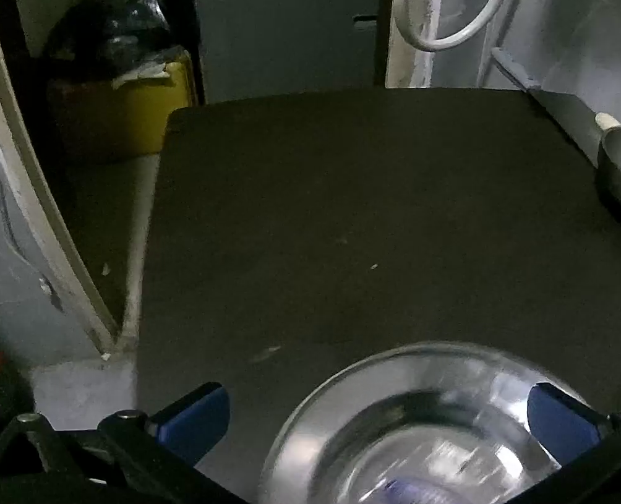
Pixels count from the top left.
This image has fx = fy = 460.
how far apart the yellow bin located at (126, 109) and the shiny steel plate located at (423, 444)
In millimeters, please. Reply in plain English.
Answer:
roughly 1631mm
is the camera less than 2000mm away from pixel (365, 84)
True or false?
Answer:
True
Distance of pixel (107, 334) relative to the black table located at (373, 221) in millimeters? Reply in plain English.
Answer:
About 976mm, straight-line.
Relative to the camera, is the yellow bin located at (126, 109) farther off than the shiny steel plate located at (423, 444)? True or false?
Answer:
True
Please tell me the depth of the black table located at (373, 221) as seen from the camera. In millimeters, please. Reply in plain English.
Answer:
About 339mm from the camera.
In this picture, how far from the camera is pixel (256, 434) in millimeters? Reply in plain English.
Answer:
The camera is 227mm from pixel (256, 434).
